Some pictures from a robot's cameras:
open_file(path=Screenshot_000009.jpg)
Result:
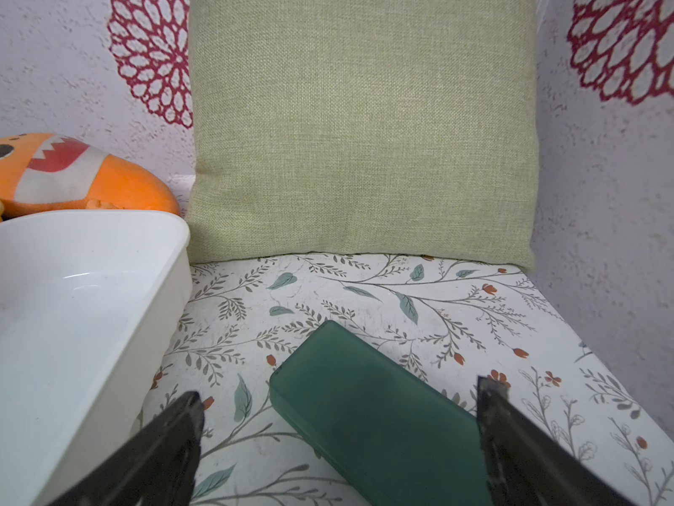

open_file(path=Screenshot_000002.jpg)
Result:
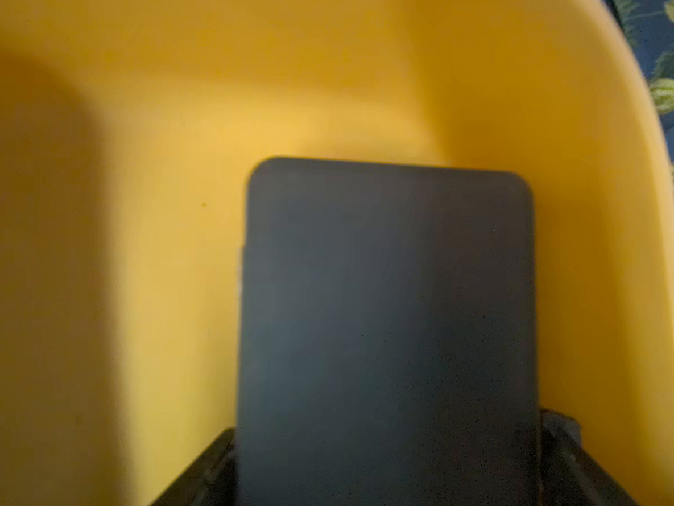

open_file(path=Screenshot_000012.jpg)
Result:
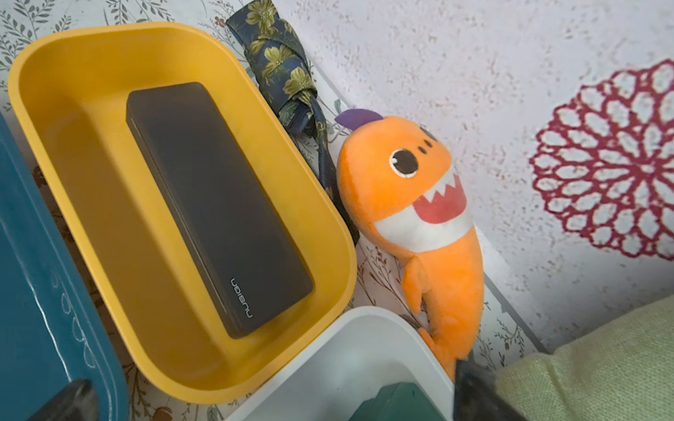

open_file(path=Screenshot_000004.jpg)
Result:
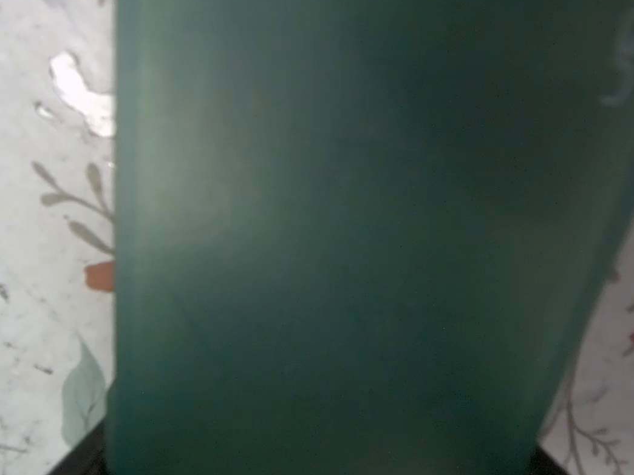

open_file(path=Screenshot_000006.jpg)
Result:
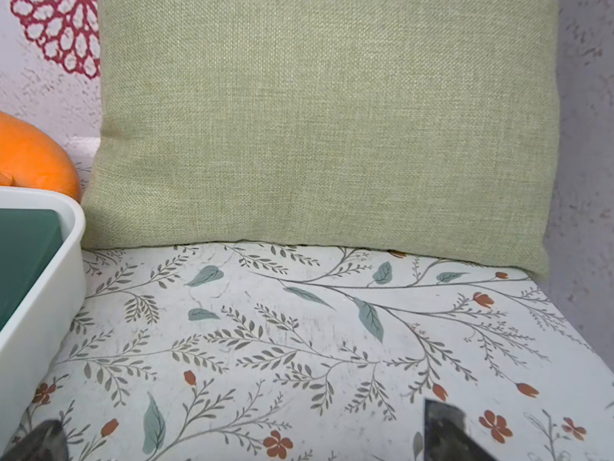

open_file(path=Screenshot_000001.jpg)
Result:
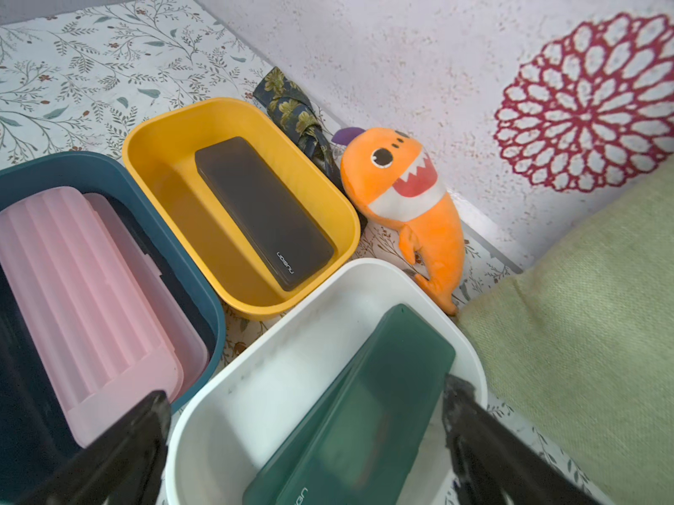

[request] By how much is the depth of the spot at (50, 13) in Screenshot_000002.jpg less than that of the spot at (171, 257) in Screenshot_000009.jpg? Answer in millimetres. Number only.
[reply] 141
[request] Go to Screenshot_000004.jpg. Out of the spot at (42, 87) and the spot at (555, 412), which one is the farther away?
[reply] spot at (555, 412)
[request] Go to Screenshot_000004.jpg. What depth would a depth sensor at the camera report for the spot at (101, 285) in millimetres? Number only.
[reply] 86
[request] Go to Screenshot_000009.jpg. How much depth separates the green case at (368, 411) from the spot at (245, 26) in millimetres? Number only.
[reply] 63
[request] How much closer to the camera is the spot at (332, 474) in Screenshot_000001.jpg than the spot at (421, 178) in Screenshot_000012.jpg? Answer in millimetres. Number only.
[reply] 111
